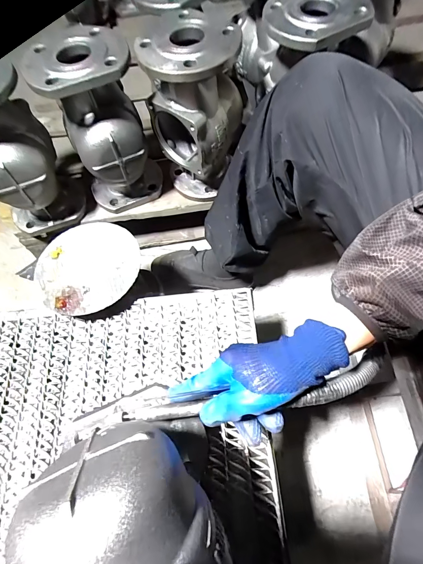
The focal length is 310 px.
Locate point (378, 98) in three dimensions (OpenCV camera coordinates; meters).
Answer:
(0.170, -0.186, 0.316)

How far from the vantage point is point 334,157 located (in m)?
0.33

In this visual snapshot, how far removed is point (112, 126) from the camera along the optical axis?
0.50 metres

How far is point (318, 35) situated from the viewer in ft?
1.44

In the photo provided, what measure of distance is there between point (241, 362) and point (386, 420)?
0.47 metres

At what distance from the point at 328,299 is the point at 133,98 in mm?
739

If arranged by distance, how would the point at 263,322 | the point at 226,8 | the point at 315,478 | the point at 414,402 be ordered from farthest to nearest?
the point at 226,8 > the point at 263,322 > the point at 315,478 > the point at 414,402

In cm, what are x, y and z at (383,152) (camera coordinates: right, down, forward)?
(17.7, -13.3, 31.8)

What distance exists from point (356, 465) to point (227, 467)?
29.1 cm

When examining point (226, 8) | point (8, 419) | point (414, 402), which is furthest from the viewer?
point (226, 8)

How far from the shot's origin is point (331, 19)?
1.468 ft

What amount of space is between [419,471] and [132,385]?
0.34 metres

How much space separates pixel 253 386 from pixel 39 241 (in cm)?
61.0

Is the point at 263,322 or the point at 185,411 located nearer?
the point at 185,411

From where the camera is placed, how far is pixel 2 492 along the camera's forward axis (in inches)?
15.64

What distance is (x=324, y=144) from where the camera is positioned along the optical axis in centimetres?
33.4

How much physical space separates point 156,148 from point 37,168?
0.32 metres

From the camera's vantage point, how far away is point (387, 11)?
57.4 centimetres

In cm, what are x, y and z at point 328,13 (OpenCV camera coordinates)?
(17.2, -39.4, 45.7)

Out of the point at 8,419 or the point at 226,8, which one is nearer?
the point at 8,419

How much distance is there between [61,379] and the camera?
1.507 ft

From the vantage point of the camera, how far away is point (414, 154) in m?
0.31

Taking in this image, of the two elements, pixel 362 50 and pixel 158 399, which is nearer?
pixel 158 399
